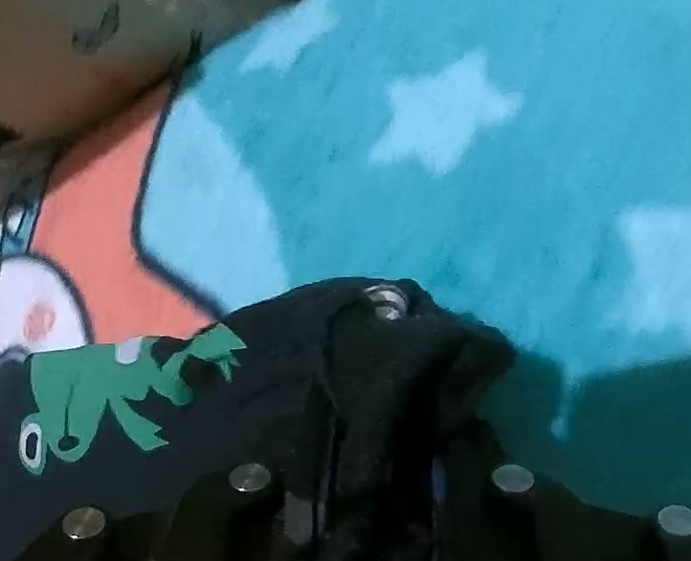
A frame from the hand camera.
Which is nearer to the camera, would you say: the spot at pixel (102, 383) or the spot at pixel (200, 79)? The spot at pixel (102, 383).
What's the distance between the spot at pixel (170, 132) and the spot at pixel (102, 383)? Around 14.0 centimeters.
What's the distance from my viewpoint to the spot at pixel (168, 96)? Around 28.8 centimeters.
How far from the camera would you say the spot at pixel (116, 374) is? Around 20.1 centimeters.
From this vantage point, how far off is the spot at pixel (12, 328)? Around 30.8 centimeters.
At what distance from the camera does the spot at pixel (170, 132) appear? Around 27.4 centimeters.
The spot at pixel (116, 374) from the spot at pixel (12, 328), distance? Around 16.5 centimeters.
